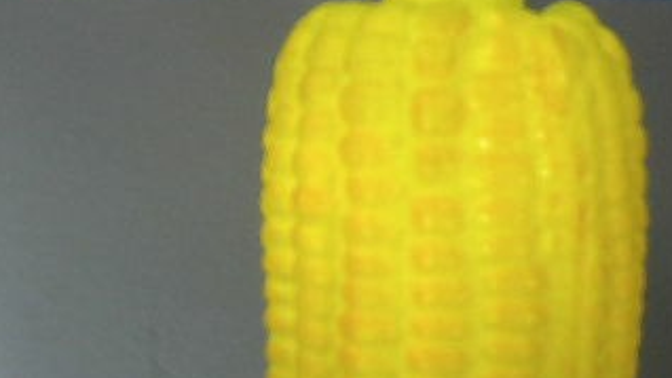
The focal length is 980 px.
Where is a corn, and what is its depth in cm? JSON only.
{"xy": [457, 208], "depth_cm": 11.0}
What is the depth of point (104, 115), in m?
0.197
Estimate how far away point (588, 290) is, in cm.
11.5
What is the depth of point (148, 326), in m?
0.200
